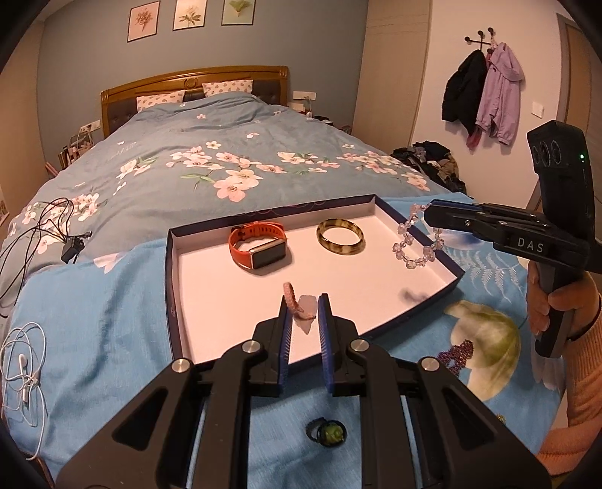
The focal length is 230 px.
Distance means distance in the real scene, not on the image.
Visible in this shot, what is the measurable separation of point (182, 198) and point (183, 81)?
5.973ft

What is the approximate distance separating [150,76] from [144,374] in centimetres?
232.4

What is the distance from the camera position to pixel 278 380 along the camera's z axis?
0.07 meters

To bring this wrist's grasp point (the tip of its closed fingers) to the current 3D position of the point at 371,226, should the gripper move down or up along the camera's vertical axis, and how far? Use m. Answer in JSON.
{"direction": "up", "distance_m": 0.058}

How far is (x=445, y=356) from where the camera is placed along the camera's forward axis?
0.17 metres

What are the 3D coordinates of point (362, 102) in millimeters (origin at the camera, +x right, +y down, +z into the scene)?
(654, -1569, 2200)

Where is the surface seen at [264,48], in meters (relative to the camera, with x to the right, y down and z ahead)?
(-0.368, -1.813, 1.574)

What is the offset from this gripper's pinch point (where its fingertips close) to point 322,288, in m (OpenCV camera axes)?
(0.019, 0.012, 0.102)

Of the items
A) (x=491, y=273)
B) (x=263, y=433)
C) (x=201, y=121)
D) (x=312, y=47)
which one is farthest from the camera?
(x=312, y=47)

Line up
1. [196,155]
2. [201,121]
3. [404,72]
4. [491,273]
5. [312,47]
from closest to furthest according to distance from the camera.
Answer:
[491,273] → [196,155] → [201,121] → [404,72] → [312,47]

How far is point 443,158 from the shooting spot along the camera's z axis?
55.64 inches

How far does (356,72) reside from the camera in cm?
203.2

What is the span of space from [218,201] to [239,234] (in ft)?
0.71

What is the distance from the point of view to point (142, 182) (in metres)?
0.46

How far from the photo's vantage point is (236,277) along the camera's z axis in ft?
0.76

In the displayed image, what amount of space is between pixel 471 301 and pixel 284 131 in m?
1.13

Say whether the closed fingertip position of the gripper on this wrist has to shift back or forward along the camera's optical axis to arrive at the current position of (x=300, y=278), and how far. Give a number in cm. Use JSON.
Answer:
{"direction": "forward", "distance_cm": 11.0}

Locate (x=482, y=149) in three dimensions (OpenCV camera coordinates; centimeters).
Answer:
(125.7, -65.6, 117.3)

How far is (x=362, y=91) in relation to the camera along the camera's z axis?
2.12 meters

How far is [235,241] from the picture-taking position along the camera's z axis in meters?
0.27

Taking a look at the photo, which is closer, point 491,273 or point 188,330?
point 188,330

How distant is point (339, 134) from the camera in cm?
114.9

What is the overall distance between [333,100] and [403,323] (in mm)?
2592

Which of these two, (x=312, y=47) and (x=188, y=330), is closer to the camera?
(x=188, y=330)

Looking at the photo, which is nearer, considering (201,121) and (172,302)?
(172,302)

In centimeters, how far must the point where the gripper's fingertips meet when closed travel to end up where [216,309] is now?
10.9

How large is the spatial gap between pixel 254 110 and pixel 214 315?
5.504ft
